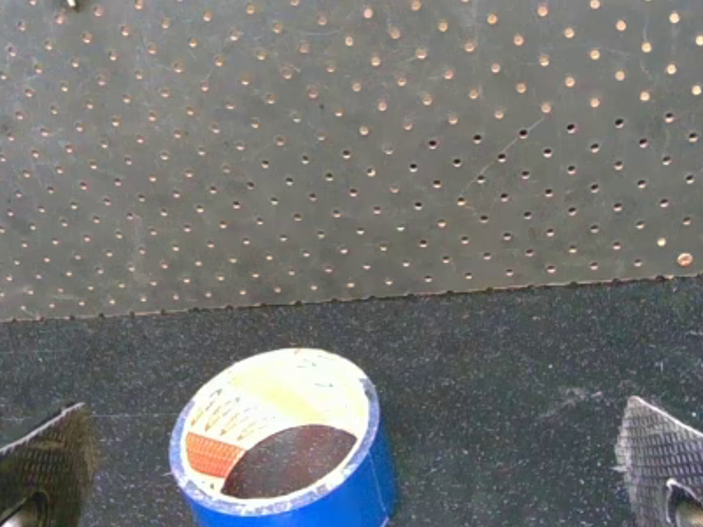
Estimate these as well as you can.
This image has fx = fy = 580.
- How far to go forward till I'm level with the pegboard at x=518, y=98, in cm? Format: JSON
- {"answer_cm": 23.9}
